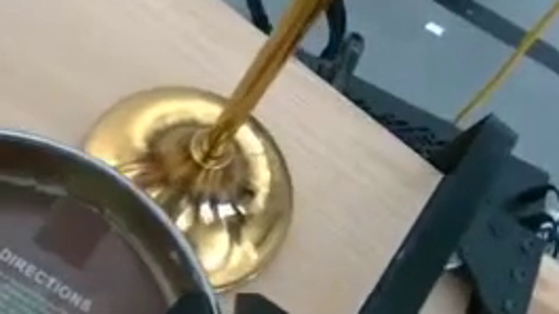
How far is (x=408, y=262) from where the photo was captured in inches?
9.04

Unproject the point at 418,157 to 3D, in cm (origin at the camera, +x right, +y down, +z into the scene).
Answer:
(4.7, 0.1, 25.0)

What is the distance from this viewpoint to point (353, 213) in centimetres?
22.8

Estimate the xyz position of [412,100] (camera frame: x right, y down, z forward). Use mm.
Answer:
(286, -124, 1617)

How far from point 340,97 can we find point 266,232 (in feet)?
0.204

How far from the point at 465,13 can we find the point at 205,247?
170.2cm

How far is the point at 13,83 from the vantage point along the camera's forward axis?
203 mm

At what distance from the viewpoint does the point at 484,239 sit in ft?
1.318

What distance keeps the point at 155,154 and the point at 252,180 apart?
3.1cm

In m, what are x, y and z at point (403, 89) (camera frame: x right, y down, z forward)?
(0.268, -0.148, 1.622)

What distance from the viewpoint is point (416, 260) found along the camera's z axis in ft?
0.760

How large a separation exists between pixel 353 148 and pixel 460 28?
5.281 feet

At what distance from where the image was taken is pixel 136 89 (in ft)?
0.716

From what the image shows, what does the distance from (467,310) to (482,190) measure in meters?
0.155

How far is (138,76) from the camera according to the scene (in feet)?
0.724

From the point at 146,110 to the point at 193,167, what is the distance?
2.5cm

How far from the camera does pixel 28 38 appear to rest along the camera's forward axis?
211 millimetres

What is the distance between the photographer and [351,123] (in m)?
0.244
